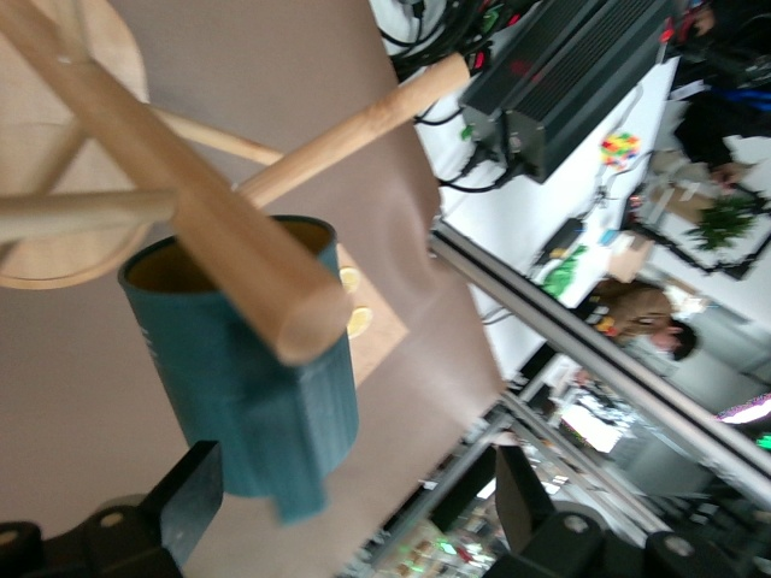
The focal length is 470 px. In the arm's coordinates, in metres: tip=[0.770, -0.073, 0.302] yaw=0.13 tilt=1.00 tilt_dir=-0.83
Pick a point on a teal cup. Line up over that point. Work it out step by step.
Teal cup: at (282, 420)
Going straight down, the gripper lands at: (332, 439)
Gap right in the image ≈ -0.012 m
Gap up in the image ≈ 0.020 m
Image right, in the arm's axes = (cos(yaw), sin(yaw)) = (cos(0.13), sin(0.13)) = (0.992, 0.130)
Image up, in the arm's axes = (-sin(yaw), cos(yaw)) = (-0.130, 0.992)
Move = gap right × image right + gap up × image up = -0.012 × (0.992, 0.130) + 0.020 × (-0.130, 0.992) = (-0.015, 0.018) m
Goal = tip + move = (0.770, -0.073) + (-0.015, 0.018) = (0.755, -0.055) m
Length of the move = √((-0.015)² + 0.018²) = 0.023 m
Lined up before the move (within 0.02 m)? 0.023 ≥ 0.02, so no
